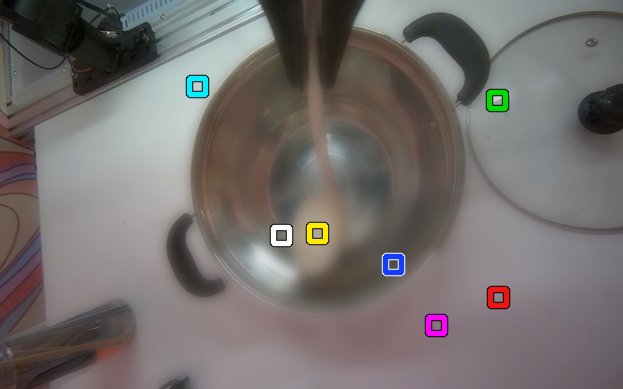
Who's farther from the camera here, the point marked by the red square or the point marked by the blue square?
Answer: The point marked by the red square.
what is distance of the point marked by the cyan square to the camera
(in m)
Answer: 0.384 m.
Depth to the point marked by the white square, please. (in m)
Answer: 0.311 m.
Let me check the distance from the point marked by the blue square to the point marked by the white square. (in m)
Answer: 0.159 m.
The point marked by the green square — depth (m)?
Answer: 0.279 m.
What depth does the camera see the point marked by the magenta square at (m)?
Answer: 0.276 m.
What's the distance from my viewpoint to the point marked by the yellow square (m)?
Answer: 0.267 m.
